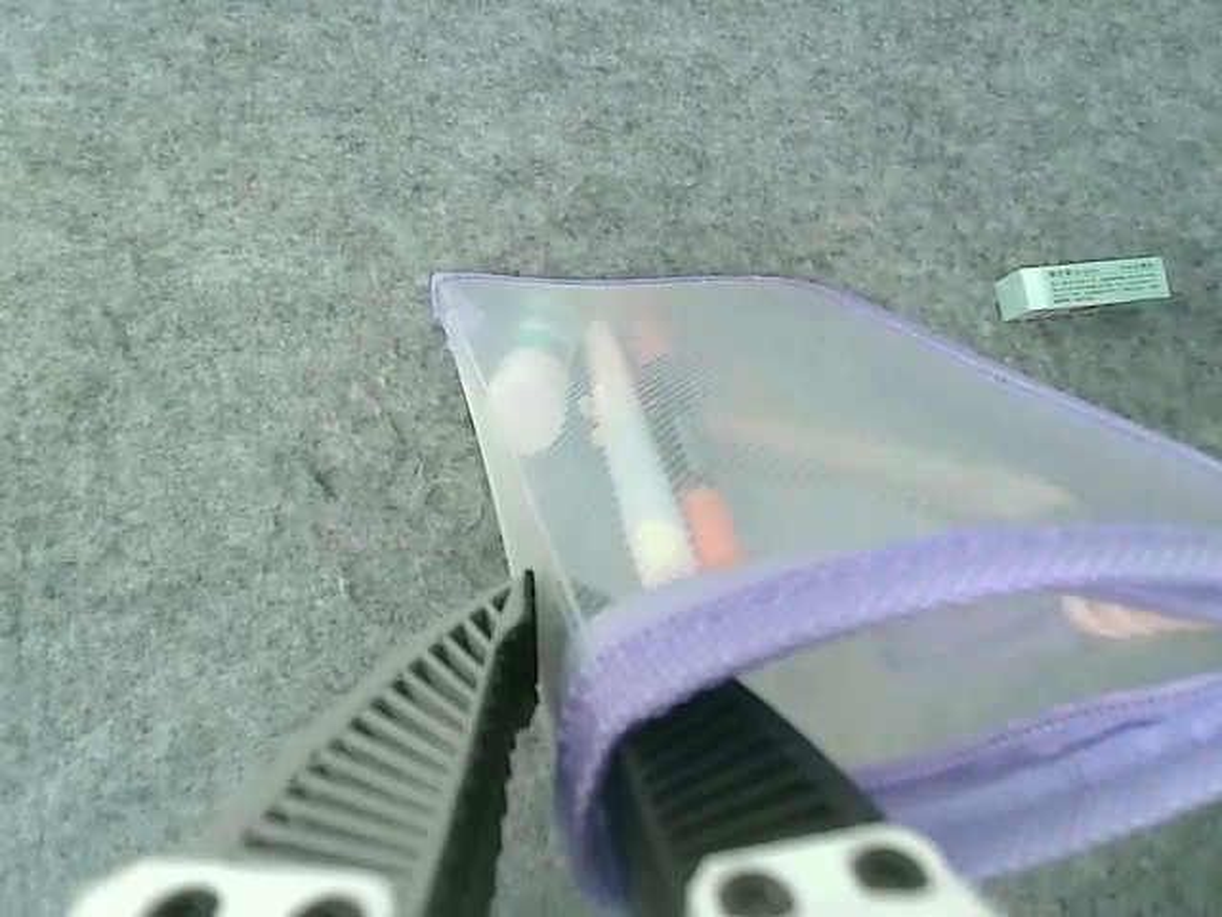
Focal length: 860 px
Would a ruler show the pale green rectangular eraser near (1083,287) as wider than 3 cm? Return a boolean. false
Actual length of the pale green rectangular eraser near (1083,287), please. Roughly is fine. 6 cm
